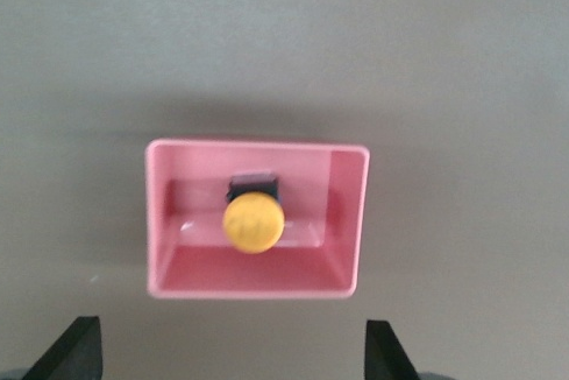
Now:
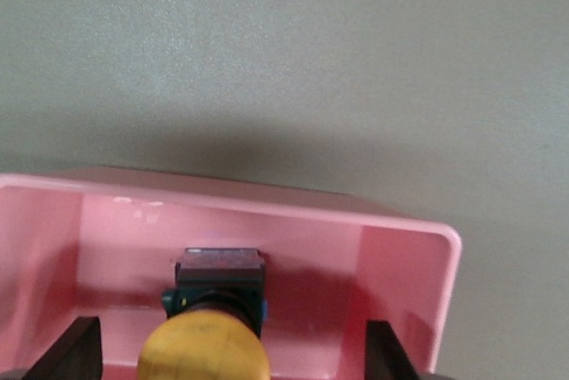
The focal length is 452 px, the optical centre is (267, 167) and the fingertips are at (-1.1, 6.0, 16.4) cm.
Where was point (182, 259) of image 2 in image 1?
[232, 180]
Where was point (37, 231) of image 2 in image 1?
[162, 170]
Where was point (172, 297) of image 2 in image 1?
[232, 194]
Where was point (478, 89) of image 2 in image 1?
[391, 70]
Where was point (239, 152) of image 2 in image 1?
[257, 119]
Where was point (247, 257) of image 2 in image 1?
[266, 176]
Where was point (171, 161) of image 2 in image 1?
[221, 127]
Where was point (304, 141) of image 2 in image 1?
[293, 109]
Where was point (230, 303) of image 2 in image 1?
[262, 191]
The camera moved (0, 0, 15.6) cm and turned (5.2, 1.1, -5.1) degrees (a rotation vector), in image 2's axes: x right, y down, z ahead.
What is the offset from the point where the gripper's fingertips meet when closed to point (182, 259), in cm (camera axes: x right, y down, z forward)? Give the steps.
Match in image 1: (232, 180)
Lens distortion: small
Without the rotation = (232, 180) rotated by (-5.2, -1.1, 5.1) degrees = (220, 218)
Disparity in y = 218 - 259 = -41 px
Pixels from centre = 218 - 167 = 51 px
Depth = (focal length · move down - pixels from centre · move ahead) / disparity = (452 · 0 - 51 · 15.6) / (-41) = (0 - 795.6) / (-41) = -795.6 / (-41) = 19.4 cm
Right of the camera = (x - centre x) · depth / focal length = (182 - 267) · 19.4 / 452 = -3.6 cm
Down from the camera = (y - centre y) · depth / focal length = (259 - 167) · 19.4 / 452 = 3.9 cm
From the fingertips = (right, down, depth) - fingertips = (-3.6, 3.9, 19.4) - (-1.1, 6.0, 16.4) = (-2.5, -2.1, 3.0) cm
Between the fingers? no
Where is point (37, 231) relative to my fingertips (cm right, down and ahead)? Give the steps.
Match in image 1: (162, 170)
Lens distortion: small
Without the rotation = (162, 170) rotated by (-5.2, -1.1, 5.1) degrees = (151, 201)
Disparity in x = 151 - 37 = 114 px
Pixels from centre = 151 - 267 = -116 px
Depth = (focal length · move right - pixels from centre · move ahead) / disparity = (452 · 0 - (-116) · 15.6) / 114 = (0 - (-1809.6)) / 114 = 1809.6 / 114 = 15.9 cm
Right of the camera = (x - centre x) · depth / focal length = (37 - 267) · 15.9 / 452 = -8.1 cm
Down from the camera = (y - centre y) · depth / focal length = (231 - 167) · 15.9 / 452 = 2.3 cm
From the fingertips = (right, down, depth) - fingertips = (-8.1, 2.3, 15.9) - (-1.1, 6.0, 16.4) = (-7.0, -3.7, -0.5) cm
Between the fingers? no
